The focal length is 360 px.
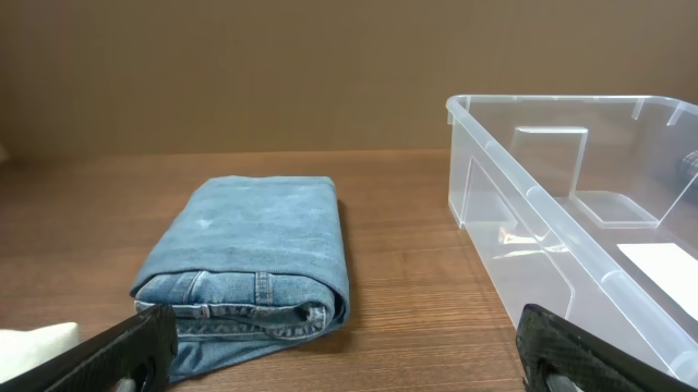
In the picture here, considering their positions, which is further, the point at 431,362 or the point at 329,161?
the point at 329,161

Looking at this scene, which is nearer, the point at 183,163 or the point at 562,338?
the point at 562,338

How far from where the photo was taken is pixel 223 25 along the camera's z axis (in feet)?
1.690

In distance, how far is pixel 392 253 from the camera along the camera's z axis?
0.382m

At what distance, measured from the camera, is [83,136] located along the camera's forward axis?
0.591m

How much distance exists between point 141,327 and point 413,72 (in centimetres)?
55.1

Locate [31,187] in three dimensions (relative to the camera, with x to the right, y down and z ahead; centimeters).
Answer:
(-46.0, -1.3, 50.4)

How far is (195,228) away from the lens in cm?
34.5

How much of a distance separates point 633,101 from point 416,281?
1.161ft

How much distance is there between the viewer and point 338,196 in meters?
0.486

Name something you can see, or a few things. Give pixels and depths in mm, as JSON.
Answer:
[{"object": "jeans", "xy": [256, 245], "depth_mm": 316}, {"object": "cream garment", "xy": [32, 347], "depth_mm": 217}]

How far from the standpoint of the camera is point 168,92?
0.560m

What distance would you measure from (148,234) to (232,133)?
244mm

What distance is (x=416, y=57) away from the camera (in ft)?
1.797

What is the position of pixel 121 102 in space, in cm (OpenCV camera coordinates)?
(-36.9, -15.2, 56.5)

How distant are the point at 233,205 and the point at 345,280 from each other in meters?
0.160

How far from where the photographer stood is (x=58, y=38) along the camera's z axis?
513 millimetres

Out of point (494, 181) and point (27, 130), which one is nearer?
point (494, 181)
